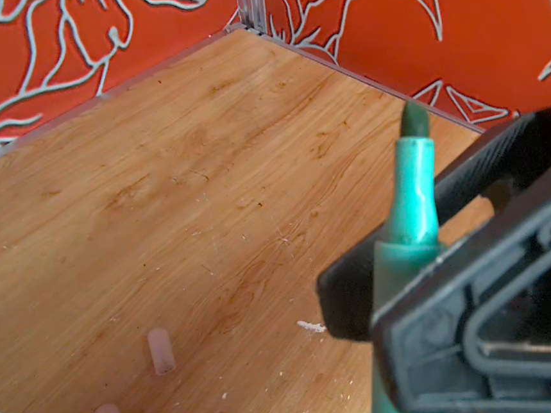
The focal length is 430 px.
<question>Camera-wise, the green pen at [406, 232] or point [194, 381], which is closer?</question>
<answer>the green pen at [406, 232]</answer>
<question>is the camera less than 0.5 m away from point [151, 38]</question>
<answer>no</answer>
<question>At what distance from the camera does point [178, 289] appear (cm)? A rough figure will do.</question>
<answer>46 cm</answer>
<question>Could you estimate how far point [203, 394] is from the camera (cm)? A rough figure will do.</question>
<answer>38 cm</answer>
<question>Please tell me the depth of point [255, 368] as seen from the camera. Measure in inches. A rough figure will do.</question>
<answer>15 in</answer>
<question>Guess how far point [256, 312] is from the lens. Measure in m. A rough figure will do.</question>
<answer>0.43 m</answer>
